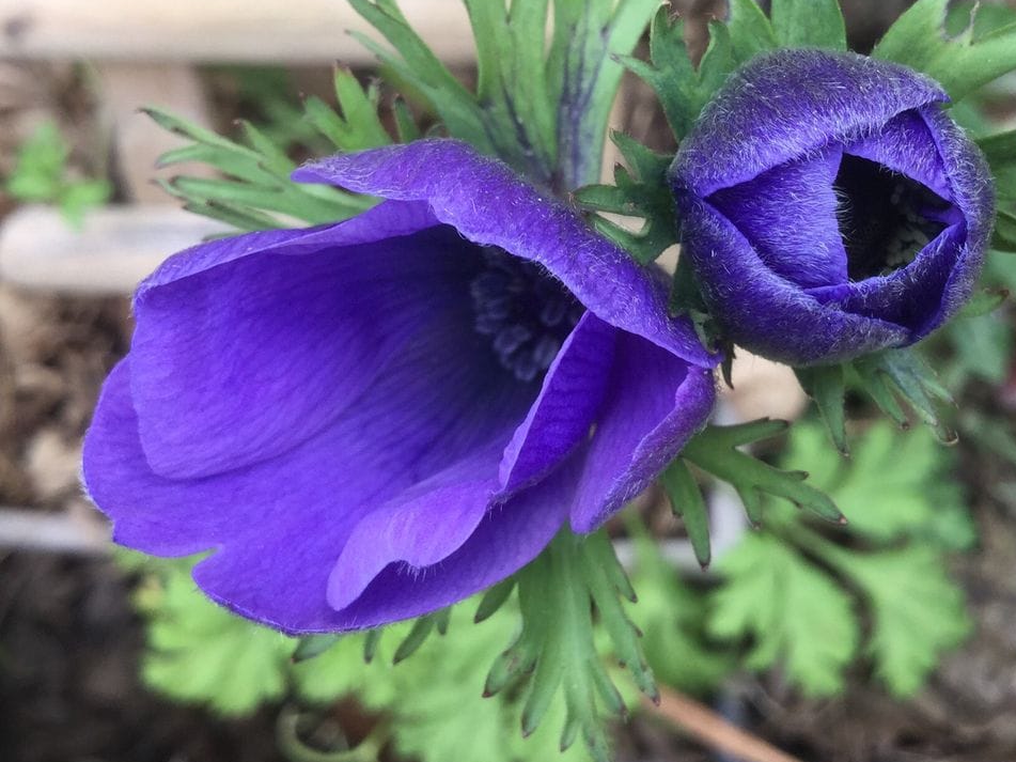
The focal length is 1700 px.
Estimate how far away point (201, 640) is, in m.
0.250
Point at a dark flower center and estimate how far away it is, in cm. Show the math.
Location: (521, 312)
Edge pixels: (493, 248), (546, 368)
Size in the image = √((546 - 493)² + (368 - 248)²) = 131 px
Real size ≈ 1.4 cm
Distance from the camera = focal length · real size / size in the image = 1700 · 1.4 / 131 = 18.2 cm
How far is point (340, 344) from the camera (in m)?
0.166
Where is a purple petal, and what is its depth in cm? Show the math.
Location: (315, 486)
Edge pixels: (120, 541), (527, 406)
Size in the image = √((527 - 120)² + (541 - 406)²) = 429 px
Real size ≈ 3.9 cm
Distance from the camera = focal length · real size / size in the image = 1700 · 3.9 / 429 = 15.5 cm
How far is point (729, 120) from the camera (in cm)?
14.5
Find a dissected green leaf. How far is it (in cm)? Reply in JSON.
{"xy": [991, 45], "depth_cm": 15.5}
